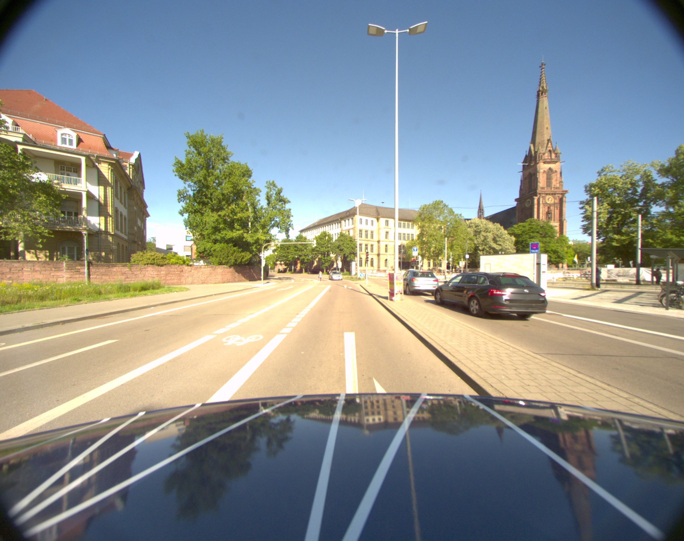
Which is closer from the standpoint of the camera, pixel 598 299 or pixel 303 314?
pixel 303 314

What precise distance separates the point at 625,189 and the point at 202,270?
70369 mm

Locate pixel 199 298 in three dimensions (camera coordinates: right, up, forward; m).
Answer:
(-9.30, -1.60, 15.50)

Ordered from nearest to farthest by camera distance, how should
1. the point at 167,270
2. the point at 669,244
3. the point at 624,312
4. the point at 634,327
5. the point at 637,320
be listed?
the point at 634,327
the point at 637,320
the point at 624,312
the point at 167,270
the point at 669,244

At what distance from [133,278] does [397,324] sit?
2603 centimetres

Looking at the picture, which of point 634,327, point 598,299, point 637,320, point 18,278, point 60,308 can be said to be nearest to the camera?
point 634,327

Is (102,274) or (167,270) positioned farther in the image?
(167,270)

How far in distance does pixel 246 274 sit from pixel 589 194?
196 ft

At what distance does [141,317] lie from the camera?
31.9 ft

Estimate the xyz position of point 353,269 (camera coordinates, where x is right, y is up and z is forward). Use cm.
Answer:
(289, 95, 6838)

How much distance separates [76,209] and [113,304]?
89.8 feet

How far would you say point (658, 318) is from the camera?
8.29 m

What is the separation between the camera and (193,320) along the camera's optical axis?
8979 millimetres

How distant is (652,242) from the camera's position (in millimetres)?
35376

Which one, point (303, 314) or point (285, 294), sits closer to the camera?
point (303, 314)

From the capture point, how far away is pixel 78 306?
11.1 m

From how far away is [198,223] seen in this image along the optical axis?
35.2 metres

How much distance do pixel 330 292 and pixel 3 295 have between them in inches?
619

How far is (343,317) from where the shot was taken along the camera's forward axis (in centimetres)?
868

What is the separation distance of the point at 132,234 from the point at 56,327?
4163 cm

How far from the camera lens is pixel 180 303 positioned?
44.7ft

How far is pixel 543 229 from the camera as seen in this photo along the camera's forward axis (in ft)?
253

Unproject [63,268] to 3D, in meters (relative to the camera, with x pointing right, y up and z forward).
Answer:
(-22.40, 0.37, 19.21)
